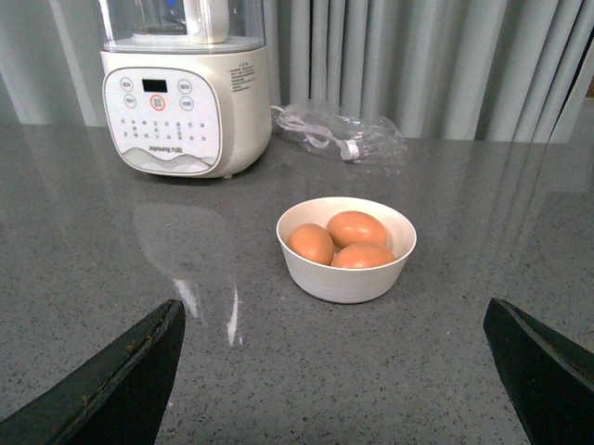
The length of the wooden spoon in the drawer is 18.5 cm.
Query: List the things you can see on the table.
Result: There is a white bowl of brown eggs, a white kitchen appliance with a control panel, and a crumpled piece of clear plastic.
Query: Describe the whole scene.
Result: A white bowl holding brown eggs sits on a dark speckled surface, with a white appliance and some clear plastic behind it. Pale vertical panelling forms the background, and two dark gripper fingers reach in from the lower left and right.
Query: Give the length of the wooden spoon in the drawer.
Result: The wooden spoon in the drawer is 18.5 cm long.
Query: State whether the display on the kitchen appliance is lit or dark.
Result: The display on the appliance looks dark.
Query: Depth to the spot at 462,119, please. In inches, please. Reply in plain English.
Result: Depth: 27.0 inches.
